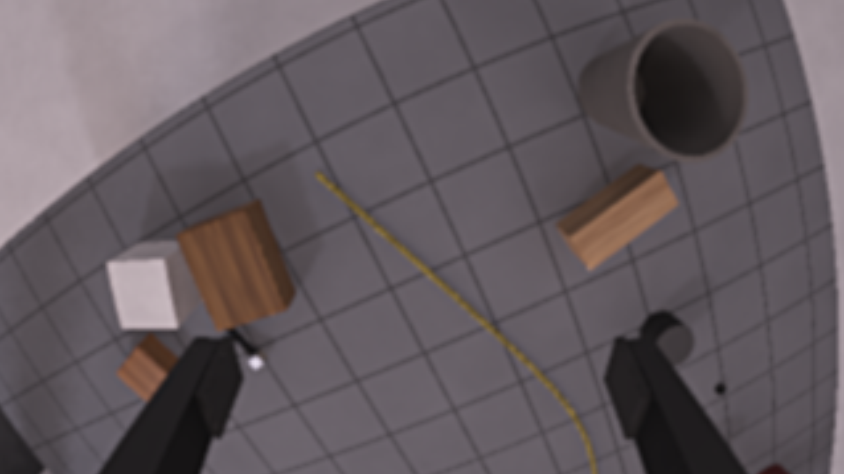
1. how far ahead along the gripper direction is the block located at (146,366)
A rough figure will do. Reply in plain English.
The approach depth from the fingertips to the block located at (146,366) is about 15cm.
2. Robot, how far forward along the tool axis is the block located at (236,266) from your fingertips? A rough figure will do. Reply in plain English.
Along the tool axis, the block located at (236,266) sits beyond the tool tip by 17cm.
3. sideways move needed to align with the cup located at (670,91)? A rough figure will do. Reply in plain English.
The left-right offset of the cup located at (670,91) with respect to the end effector is 14cm right.
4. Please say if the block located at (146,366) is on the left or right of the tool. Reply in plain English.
To bring the tool in line with the block located at (146,366), nudge it left.
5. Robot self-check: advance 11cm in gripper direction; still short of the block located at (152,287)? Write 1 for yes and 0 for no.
1
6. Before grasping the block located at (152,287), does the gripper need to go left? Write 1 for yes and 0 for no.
1
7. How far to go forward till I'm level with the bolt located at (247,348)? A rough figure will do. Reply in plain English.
The approach depth from the fingertips to the bolt located at (247,348) is about 17cm.
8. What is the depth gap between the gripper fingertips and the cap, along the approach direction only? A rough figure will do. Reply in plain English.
Looking down the gripper's axis, the fingertips are behind the cap by 17cm.
